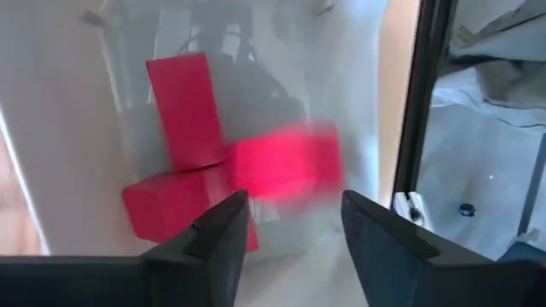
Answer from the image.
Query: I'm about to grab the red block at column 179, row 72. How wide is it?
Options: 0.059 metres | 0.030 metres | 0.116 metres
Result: 0.030 metres
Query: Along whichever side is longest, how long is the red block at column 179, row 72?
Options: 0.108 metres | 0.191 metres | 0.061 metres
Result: 0.061 metres
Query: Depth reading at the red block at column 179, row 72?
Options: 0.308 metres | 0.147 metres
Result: 0.147 metres
